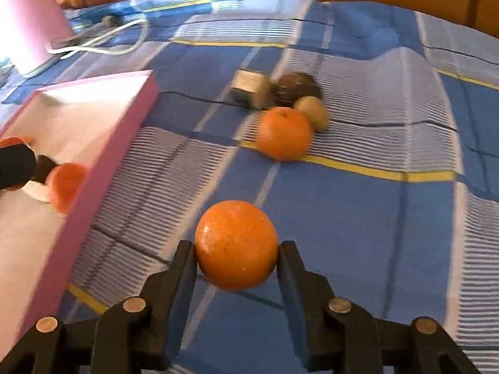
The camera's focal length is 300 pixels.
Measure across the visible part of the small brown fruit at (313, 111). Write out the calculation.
Physical span: about 3.0 cm
Edge pixels: (301, 98), (327, 126)
Span in pixels = sqrt((327 - 301)^2 + (126 - 98)^2) = 38 px
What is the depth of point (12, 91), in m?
0.45
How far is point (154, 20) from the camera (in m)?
0.45
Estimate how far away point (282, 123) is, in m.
0.20
